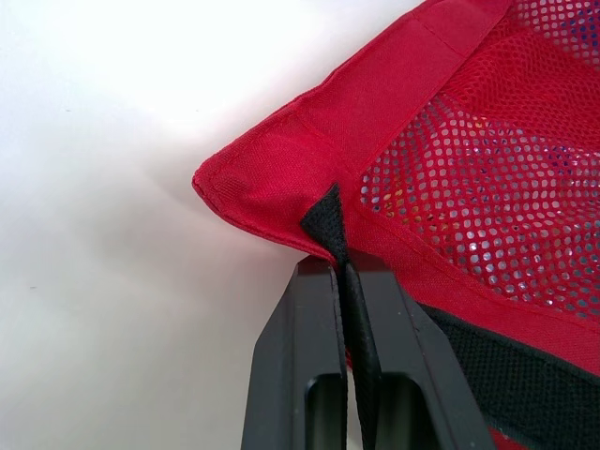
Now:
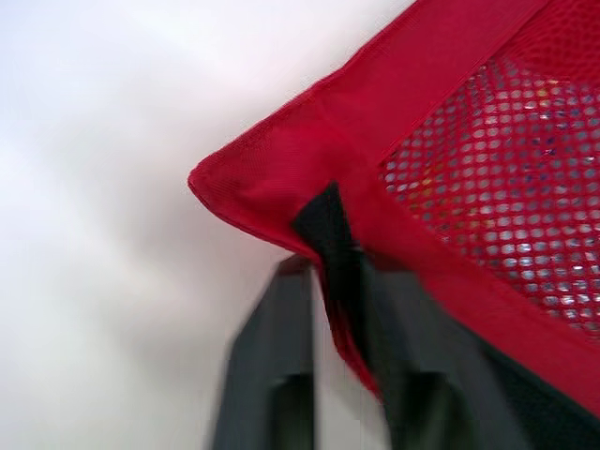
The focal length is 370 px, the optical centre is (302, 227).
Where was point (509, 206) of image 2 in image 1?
moved
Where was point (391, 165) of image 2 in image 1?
moved
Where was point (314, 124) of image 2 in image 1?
moved
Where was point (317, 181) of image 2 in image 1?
moved
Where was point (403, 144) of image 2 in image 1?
moved
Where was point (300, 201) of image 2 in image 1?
moved
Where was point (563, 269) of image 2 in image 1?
moved
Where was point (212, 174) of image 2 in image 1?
moved
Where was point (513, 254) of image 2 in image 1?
moved
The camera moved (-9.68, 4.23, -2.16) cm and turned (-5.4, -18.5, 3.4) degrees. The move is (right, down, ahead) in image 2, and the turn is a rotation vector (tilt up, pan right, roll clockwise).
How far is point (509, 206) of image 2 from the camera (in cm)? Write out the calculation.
Same point in image 1: it moved, so can't triangulate
Depth ~ 11.2 cm
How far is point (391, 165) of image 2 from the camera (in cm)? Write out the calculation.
Same point in image 1: it moved, so can't triangulate
Depth ~ 11.4 cm
